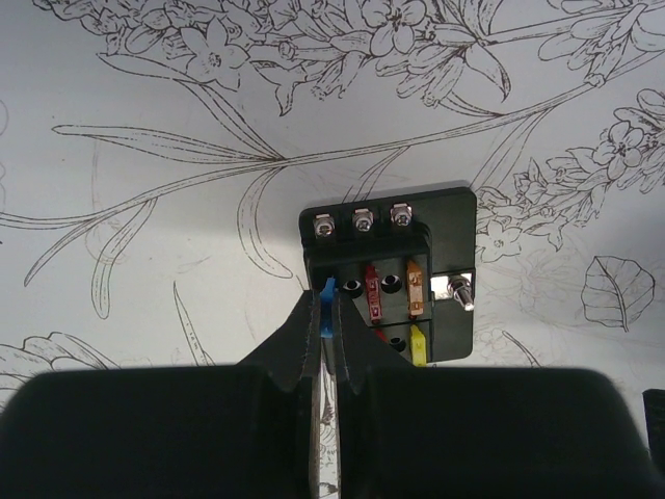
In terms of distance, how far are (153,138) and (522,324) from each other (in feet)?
0.592

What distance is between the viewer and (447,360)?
0.635ft

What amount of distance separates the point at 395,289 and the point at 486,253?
47mm

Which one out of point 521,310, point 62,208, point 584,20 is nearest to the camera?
point 584,20

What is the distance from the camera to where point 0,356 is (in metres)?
0.191

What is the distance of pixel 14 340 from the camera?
0.614 ft

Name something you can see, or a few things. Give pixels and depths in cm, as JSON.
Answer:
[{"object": "blue fuse", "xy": [329, 304], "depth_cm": 13.0}, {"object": "fuse box", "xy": [449, 222], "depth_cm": 16.2}]

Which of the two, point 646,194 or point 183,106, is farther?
point 646,194

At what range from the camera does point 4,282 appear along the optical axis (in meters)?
0.173

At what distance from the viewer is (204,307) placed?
18.3cm

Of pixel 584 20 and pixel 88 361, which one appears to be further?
pixel 88 361

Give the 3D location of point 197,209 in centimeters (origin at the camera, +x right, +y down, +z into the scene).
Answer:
(-5.4, -1.6, 16.1)

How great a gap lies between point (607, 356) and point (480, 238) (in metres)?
0.103

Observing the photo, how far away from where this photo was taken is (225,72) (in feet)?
0.457

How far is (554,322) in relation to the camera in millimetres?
195

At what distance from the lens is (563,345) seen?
0.202 meters

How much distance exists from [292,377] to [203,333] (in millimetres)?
129

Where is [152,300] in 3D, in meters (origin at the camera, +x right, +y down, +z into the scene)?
(-0.080, 0.022, 0.180)
